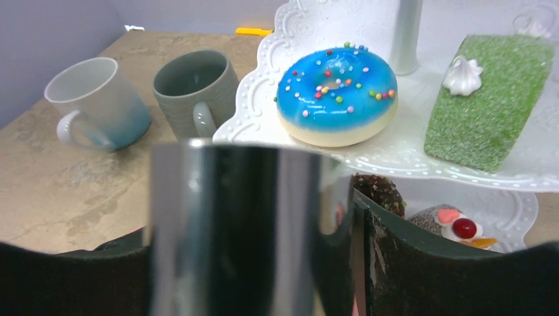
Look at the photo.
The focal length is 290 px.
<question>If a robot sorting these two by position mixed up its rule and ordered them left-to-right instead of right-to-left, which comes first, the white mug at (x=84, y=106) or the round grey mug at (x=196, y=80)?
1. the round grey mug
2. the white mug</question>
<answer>2. the white mug</answer>
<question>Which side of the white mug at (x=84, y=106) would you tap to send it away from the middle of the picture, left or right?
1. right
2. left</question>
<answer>1. right</answer>
